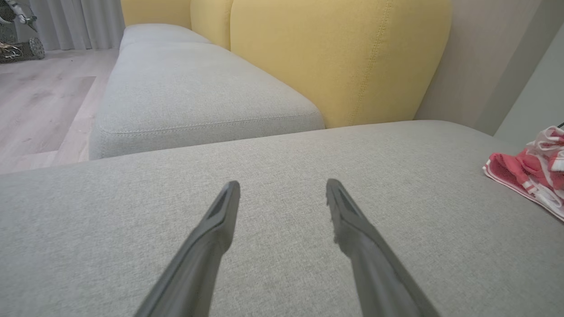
the yellow backrest seen at (331, 53) observed depth (millimeters) = 630
lens-to-spot at (50, 132) distance (millimeters) = 998
the yellow backrest seen at (331, 53) → the spot at (337, 172) length (millimeters) = 475
estimated depth of the spot at (435, 128) (millimeters) = 499
